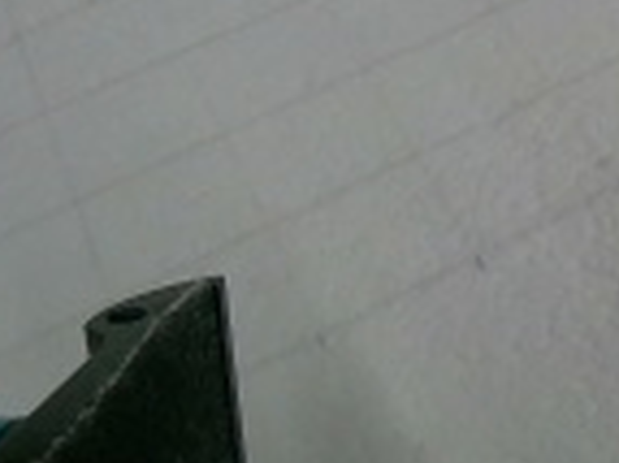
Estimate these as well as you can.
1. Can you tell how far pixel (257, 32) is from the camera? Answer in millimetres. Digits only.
163
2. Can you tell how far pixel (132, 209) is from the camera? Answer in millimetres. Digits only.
149
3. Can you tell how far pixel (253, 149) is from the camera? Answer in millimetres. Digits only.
150
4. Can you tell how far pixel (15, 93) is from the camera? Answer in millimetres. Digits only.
168
